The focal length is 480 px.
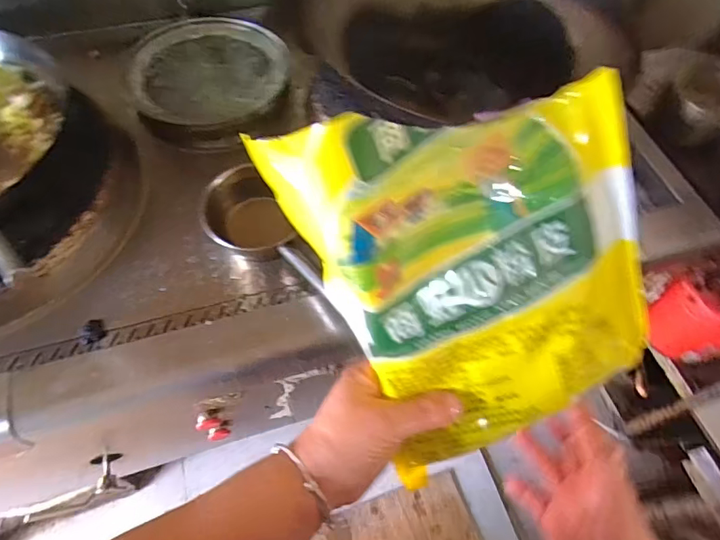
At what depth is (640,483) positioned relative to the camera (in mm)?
1329

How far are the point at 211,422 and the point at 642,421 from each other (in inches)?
44.99

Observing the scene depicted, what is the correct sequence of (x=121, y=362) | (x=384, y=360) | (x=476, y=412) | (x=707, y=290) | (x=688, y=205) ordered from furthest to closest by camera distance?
1. (x=707, y=290)
2. (x=688, y=205)
3. (x=121, y=362)
4. (x=476, y=412)
5. (x=384, y=360)

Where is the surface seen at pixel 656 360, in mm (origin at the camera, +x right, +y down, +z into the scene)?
(722, 219, 1172)

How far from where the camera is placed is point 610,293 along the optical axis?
319mm

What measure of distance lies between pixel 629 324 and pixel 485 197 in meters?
0.148

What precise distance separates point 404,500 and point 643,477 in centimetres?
67.0

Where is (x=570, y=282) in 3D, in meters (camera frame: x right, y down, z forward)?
(0.129, 0.008, 0.295)

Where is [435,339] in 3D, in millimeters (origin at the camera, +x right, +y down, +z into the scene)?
(46, 43, 296)

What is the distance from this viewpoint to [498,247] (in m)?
0.283

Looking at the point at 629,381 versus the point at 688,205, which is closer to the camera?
the point at 688,205

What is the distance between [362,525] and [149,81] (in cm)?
111.8

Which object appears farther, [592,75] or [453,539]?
[453,539]

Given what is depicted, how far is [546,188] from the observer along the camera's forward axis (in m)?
0.277

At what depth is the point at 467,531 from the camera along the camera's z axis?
121.2 cm

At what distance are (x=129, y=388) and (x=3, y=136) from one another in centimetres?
41.6

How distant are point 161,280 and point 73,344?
5.76 inches

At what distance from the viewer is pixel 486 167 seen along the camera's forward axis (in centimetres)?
27.0

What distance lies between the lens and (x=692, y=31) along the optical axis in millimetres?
1163

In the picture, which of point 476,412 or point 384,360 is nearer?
point 384,360

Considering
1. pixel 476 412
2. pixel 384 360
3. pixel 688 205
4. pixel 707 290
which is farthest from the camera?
pixel 707 290

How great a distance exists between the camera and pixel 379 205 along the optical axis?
0.247 metres

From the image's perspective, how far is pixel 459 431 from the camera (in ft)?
1.122
